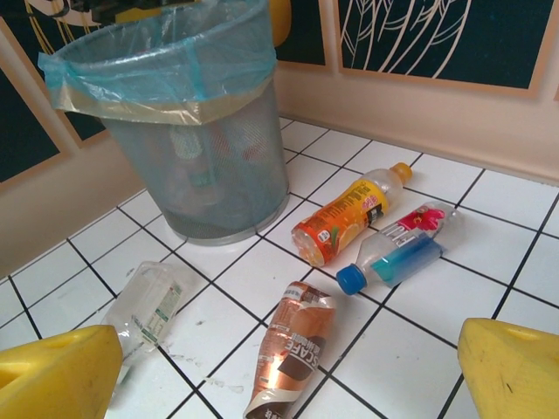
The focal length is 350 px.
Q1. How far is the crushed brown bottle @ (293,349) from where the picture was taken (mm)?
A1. 319 millimeters

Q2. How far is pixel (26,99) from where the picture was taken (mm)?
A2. 563 millimeters

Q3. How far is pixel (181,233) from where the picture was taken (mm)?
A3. 530 millimeters

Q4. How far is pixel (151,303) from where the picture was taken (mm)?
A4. 399 millimeters

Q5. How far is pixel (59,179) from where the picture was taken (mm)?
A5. 640 millimeters

